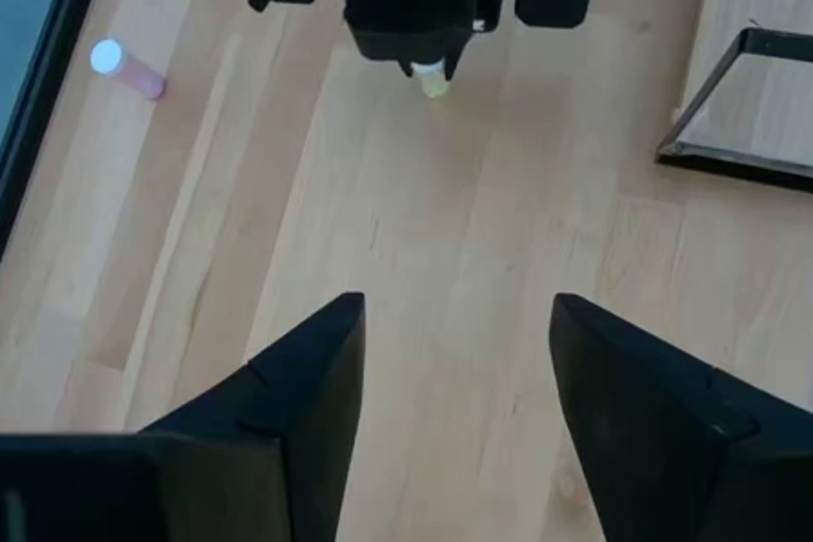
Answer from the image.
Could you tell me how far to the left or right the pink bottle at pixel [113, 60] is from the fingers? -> Left by 230 mm.
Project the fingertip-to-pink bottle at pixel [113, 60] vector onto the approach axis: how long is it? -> 359 mm.
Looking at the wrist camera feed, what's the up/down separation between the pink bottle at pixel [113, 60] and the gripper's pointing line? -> Up by 23 mm.
